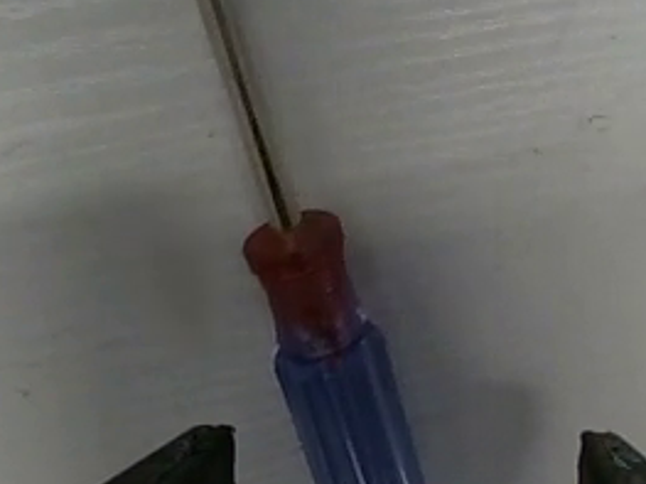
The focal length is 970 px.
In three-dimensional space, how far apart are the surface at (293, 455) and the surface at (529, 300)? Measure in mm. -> Approx. 49 millimetres.
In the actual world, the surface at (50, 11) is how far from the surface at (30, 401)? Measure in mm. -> Approx. 62 millimetres.
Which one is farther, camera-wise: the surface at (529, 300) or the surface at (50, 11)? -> The surface at (529, 300).
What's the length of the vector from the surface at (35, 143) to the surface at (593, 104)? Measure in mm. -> Approx. 81 millimetres.
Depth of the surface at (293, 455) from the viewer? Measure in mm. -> Approx. 167 millimetres.
